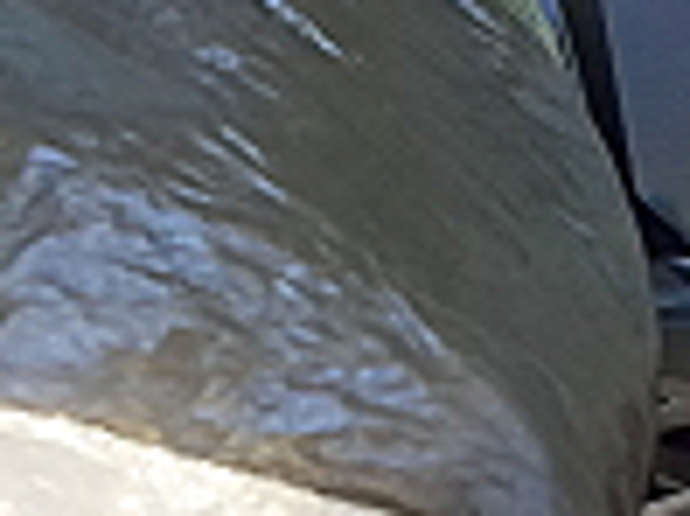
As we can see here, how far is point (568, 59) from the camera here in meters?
0.54

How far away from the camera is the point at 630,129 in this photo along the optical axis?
19.52 inches

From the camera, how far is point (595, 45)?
0.52 meters

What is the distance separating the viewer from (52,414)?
11.2 centimetres

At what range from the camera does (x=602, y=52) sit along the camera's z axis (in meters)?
0.51

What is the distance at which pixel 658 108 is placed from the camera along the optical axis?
1.654ft

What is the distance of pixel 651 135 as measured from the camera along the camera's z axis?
499 mm

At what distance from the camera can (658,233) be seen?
1.573ft
